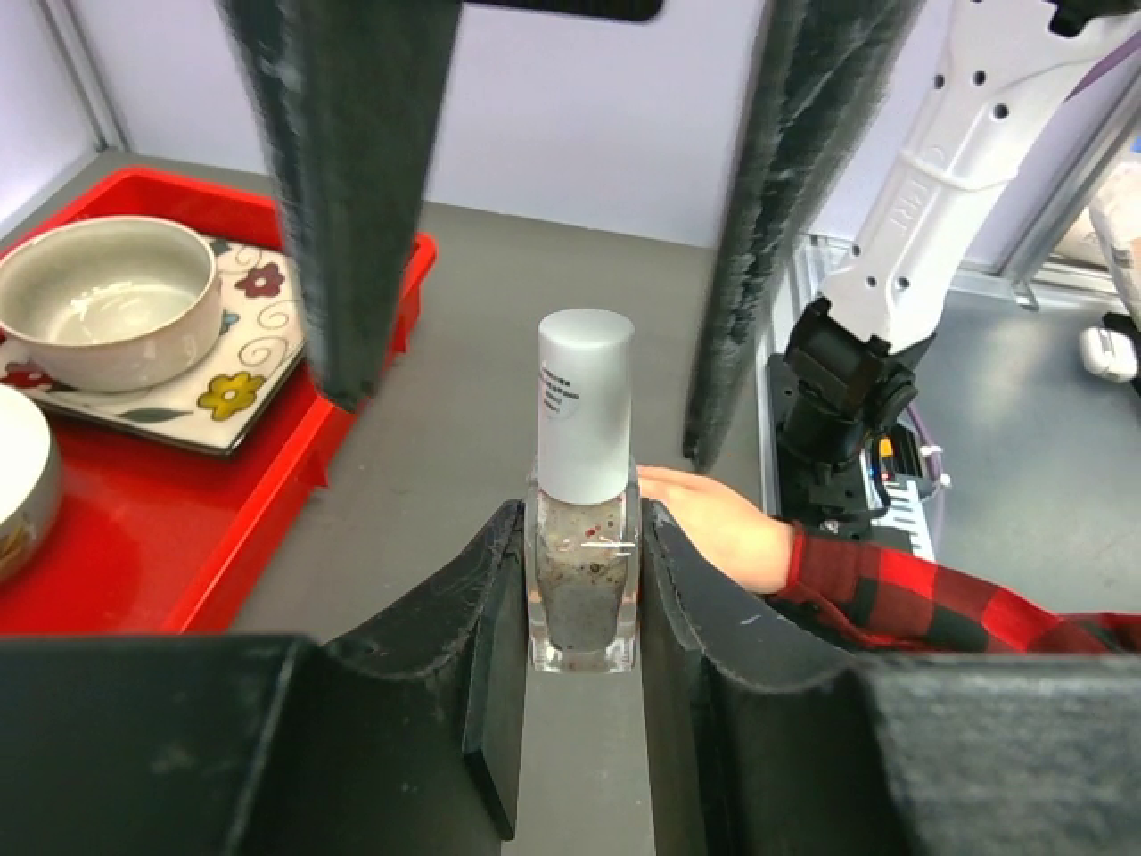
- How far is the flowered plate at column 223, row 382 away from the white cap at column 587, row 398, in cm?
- 48.6 centimetres
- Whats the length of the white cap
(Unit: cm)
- 3.3 centimetres
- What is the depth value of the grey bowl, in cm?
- 53.8 centimetres
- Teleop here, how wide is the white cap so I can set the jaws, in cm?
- 1.5 centimetres
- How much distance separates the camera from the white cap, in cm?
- 11.0 centimetres
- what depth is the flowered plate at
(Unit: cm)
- 51.6 centimetres
